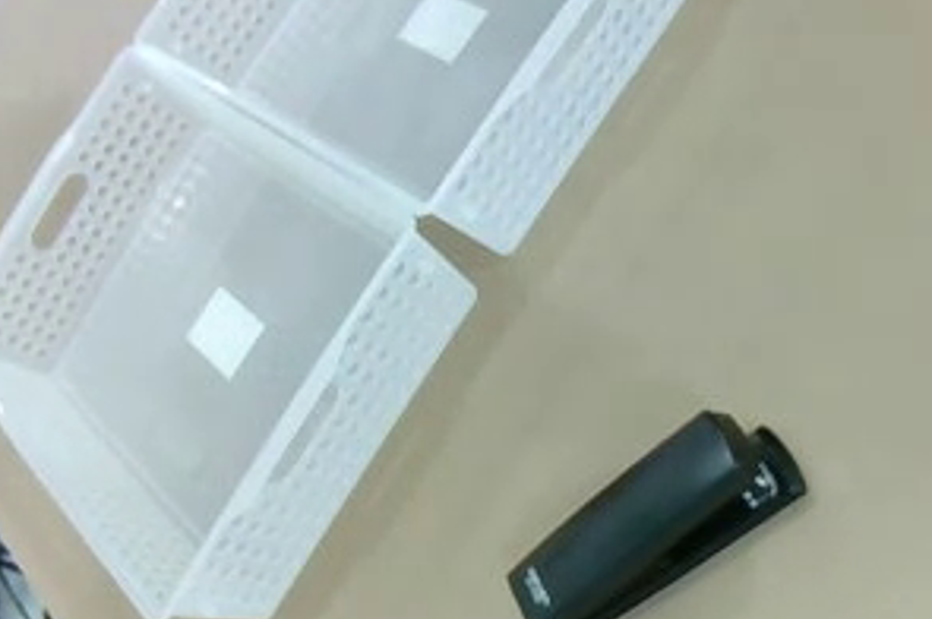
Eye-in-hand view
Let me know the length of the stapler.
Approx. 119 mm
depth of the stapler
Approx. 422 mm
